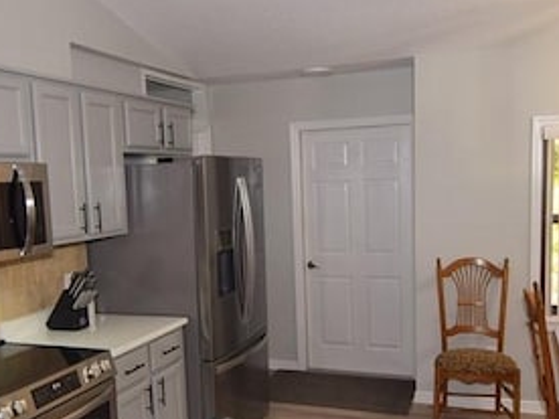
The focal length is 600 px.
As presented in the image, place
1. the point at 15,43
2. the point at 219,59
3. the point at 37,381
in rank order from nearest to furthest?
the point at 37,381 → the point at 15,43 → the point at 219,59

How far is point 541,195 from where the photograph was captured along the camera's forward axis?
393 centimetres

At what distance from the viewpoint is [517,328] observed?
13.2ft

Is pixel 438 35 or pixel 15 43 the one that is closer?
pixel 15 43

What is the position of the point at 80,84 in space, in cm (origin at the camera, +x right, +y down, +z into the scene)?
(-101, -62, 304)

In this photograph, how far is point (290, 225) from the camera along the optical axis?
4.93 m

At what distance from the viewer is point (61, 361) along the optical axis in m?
2.48

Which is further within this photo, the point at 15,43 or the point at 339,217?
the point at 339,217

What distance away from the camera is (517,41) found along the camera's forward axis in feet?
12.7

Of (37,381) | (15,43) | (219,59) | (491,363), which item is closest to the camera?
(37,381)

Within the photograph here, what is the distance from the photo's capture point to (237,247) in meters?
3.55

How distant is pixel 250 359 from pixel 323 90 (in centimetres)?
223

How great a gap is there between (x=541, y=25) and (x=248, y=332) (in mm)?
2558

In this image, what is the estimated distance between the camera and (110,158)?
323 centimetres

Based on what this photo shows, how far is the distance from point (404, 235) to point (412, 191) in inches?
13.9

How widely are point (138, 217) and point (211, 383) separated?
1.02 metres

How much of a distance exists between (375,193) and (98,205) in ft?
7.80

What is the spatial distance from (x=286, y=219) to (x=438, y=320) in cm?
148

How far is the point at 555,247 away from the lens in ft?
13.0

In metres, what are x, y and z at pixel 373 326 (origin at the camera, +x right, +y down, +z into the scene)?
(0.76, 0.97, 4.84)

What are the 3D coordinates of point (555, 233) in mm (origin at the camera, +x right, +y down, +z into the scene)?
(1802, 171, 3960)

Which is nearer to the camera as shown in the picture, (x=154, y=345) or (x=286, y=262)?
(x=154, y=345)

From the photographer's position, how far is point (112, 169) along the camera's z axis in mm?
3237
